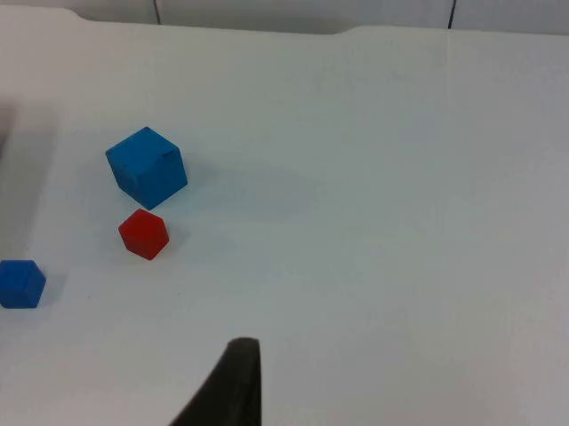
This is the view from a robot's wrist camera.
Q: Could you figure out which of the big blue cube at <147, 168> and the spot at pixel <496, 343> is farther away?
A: The more distant is the big blue cube at <147, 168>.
Q: At what distance from the camera does the small red cube at <143, 232> appear? Use mm. Roughly is fine.
A: 467 millimeters, roughly.
Q: What's the distance to the spot at pixel <71, 375> from the camera position? Use mm. Roughly is fine.
A: Roughly 416 millimeters from the viewpoint.
Q: Quick one: depth of the small blue cube at <20, 284>? Use mm. Roughly is fine.
A: 438 millimeters, roughly.
Q: From the camera, how far is the spot at pixel <460, 159>? Use mm. Roughly is fine.
A: I'd estimate 556 millimeters.
Q: Find the distance between the spot at pixel <322, 237> and the camera. Use mm. Roughly is fine.
A: 496 millimeters.
Q: Work out how far the spot at pixel <284, 61> is from the camera's viewpoint. Use mm. Roughly is fine.
A: Around 679 millimeters.
Q: Between the spot at pixel <32, 304> and the spot at pixel <55, 166>, which is further from where the shot was taken?
A: The farther one is the spot at pixel <55, 166>.
